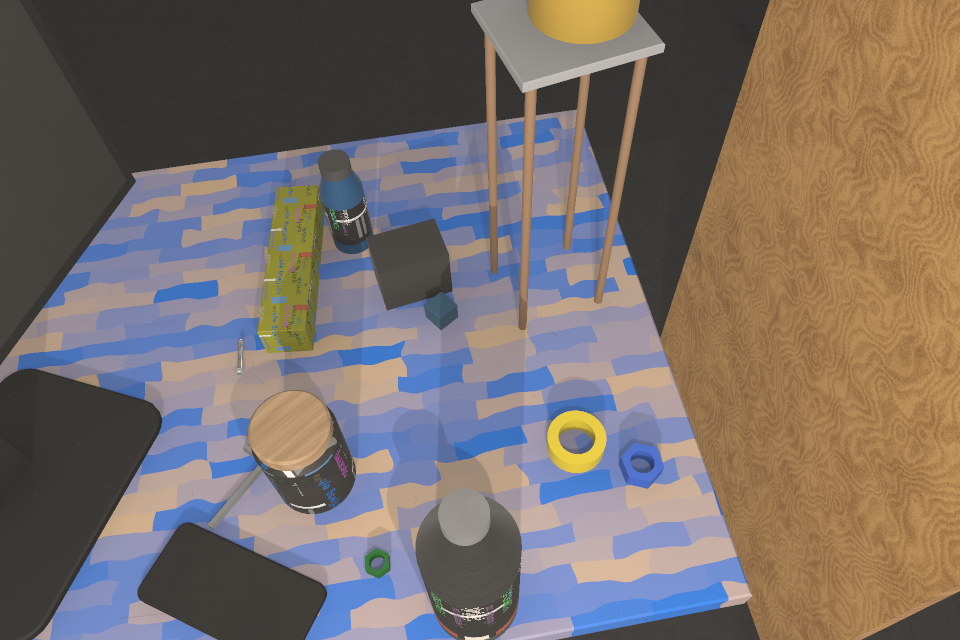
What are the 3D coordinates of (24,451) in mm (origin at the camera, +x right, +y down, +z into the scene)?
(-407, 118, 681)

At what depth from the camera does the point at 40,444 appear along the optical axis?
2.246ft

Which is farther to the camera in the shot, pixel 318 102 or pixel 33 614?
pixel 318 102

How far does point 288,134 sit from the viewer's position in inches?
72.03

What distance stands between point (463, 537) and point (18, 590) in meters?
0.417

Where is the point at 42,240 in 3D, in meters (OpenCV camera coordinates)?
(-0.352, -0.064, 0.614)

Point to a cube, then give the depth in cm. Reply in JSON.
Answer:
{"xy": [441, 310], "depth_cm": 73.6}

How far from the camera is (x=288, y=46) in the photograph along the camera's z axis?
201.1 cm

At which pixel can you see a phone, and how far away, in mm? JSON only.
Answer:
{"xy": [230, 589], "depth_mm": 612}

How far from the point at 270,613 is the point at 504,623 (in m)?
0.187

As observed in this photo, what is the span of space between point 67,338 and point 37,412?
0.087 m

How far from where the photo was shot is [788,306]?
3.017 feet

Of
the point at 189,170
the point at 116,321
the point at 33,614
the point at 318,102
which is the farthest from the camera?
the point at 318,102

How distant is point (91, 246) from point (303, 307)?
278 millimetres

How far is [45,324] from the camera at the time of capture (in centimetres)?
76.8

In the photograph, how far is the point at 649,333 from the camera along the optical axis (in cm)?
74.2

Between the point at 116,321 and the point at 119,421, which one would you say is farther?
the point at 116,321

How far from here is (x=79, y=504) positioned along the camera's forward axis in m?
0.653

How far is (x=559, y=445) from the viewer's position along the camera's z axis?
0.660 metres
